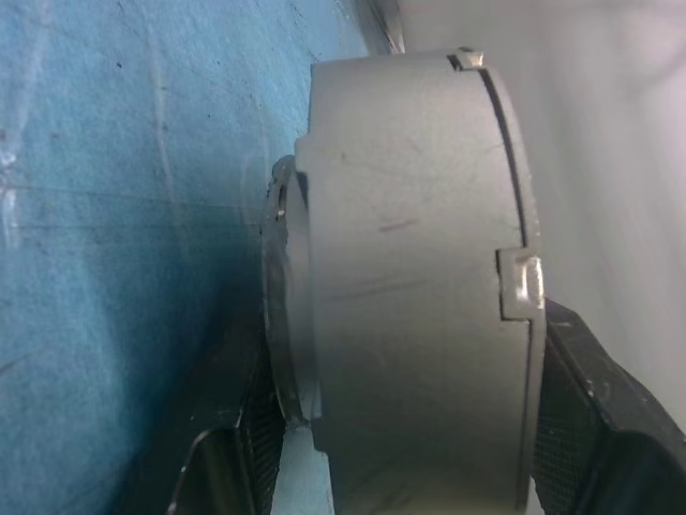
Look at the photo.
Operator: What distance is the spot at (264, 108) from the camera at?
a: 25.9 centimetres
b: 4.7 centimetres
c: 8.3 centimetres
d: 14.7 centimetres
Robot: d
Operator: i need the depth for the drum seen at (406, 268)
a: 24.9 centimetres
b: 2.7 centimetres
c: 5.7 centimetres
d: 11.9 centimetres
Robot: c
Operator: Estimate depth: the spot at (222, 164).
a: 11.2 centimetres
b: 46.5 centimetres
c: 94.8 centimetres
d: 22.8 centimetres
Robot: a
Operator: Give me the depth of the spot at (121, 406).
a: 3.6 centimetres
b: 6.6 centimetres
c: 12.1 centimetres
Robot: b
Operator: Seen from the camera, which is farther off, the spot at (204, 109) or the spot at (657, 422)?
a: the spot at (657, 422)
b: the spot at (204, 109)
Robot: b
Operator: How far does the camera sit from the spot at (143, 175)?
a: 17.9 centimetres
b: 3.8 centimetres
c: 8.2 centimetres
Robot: c
